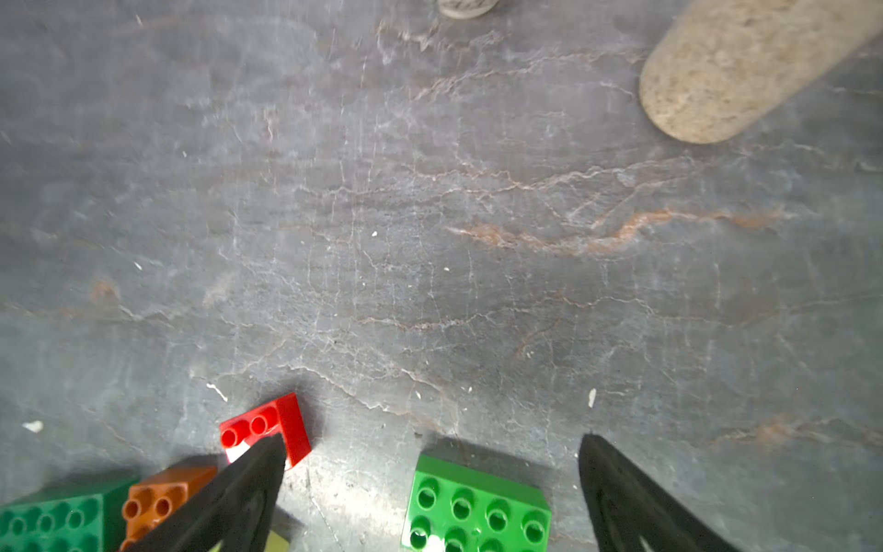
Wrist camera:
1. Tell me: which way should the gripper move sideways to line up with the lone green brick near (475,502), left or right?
right
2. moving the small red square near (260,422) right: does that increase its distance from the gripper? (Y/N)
N
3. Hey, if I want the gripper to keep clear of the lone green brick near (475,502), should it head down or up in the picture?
up
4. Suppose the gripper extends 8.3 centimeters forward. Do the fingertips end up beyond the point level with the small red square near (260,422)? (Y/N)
Y
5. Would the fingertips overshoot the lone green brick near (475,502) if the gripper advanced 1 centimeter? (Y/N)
N
